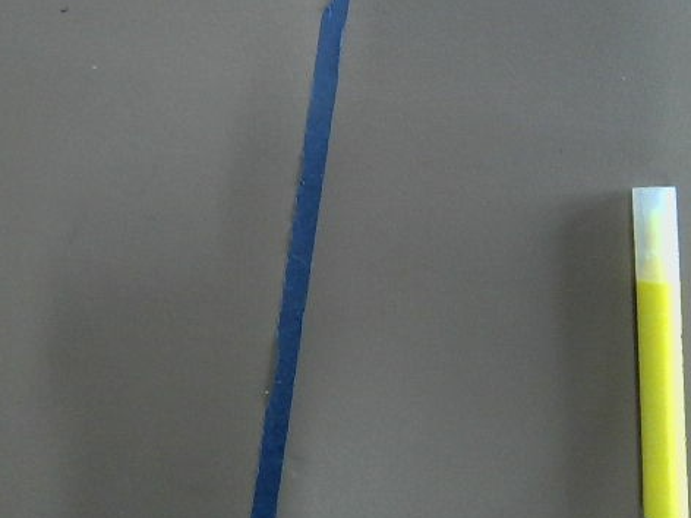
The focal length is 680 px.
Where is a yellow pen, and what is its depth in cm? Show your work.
Location: (658, 363)
Edges: (637, 362), (682, 361)
Size in pixels = sqrt((682 - 637)^2 + (362 - 361)^2) = 45 px
Real size: about 1.7 cm
Depth = focal length * real size / size in pixels = 680 * 1.7 / 45 = 25.7 cm
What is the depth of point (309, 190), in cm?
27.3
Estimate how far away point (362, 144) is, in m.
0.272
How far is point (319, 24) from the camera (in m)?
0.273
